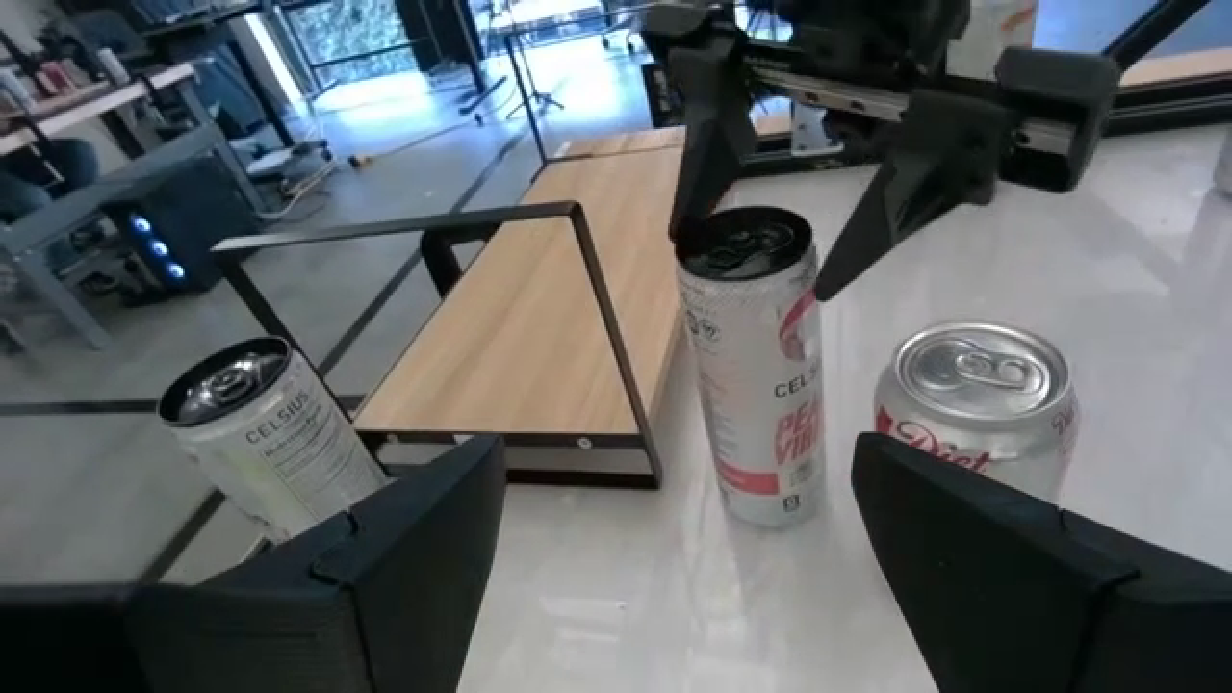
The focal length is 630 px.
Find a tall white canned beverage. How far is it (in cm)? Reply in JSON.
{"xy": [761, 387], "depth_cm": 26.3}
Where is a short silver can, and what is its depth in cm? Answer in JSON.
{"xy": [982, 412], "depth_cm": 20.6}
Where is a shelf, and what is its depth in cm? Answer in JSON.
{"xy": [522, 310], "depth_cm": 46.9}
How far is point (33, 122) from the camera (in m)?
2.332
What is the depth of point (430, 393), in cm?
41.0
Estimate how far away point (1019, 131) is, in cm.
21.3
